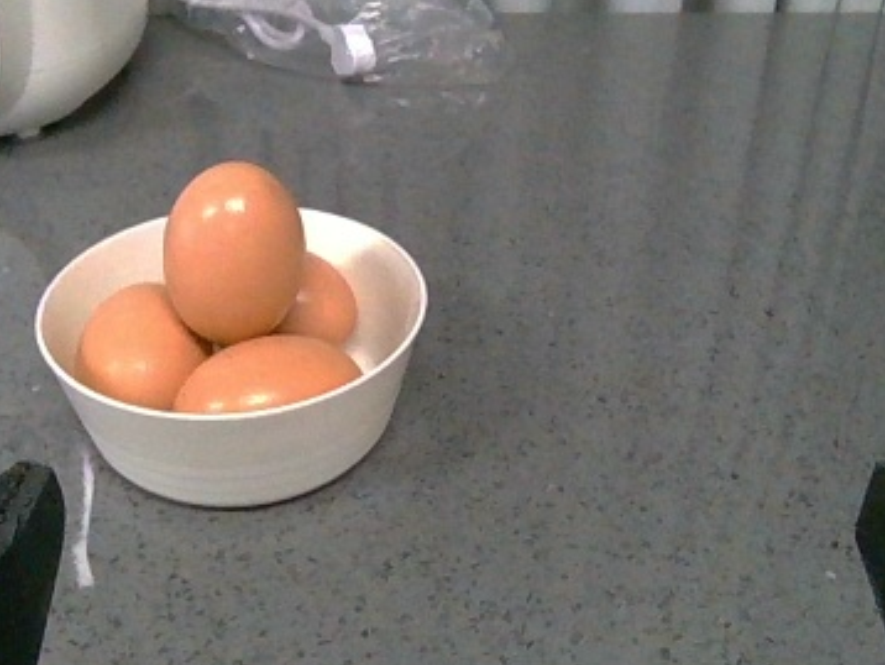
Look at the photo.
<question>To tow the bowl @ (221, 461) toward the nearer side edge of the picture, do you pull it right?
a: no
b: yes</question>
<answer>a</answer>
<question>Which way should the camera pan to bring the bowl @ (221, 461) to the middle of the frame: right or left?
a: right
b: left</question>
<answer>b</answer>
